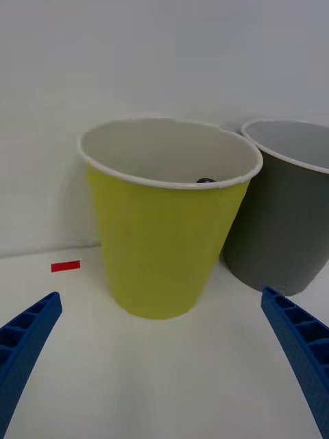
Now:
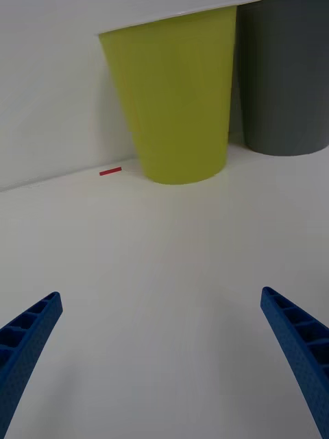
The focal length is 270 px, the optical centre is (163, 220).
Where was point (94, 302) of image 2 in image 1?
out of view
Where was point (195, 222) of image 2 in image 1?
[163, 407]
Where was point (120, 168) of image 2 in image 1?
[77, 264]
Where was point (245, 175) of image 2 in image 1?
[222, 321]
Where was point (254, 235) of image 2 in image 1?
out of view
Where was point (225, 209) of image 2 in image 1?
[198, 386]
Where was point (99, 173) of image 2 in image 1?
[50, 266]
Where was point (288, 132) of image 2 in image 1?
[273, 277]
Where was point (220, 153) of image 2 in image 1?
[199, 290]
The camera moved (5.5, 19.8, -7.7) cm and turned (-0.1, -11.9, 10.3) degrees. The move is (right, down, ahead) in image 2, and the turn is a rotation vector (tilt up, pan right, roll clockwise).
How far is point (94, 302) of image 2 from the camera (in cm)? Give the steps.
Same point in image 1: out of view, so can't triangulate
Depth ≈ 28.6 cm
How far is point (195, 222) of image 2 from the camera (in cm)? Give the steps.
Same point in image 1: (163, 407)
Lens distortion: small
Corrected for the turn = (163, 407) rotated by (0.1, 11.9, -10.3) degrees = (255, 405)
Shift in y = 405 - 222 = 183 px
Pixels from centre = 405 - 220 = 185 px
Depth = (focal length × move down - pixels from centre × move ahead) / shift = (270 × 19.8 - 185 × (-7.7)) / 183 = (5346 - (-1424.5)) / 183 = 6770.5 / 183 = 37.0 cm
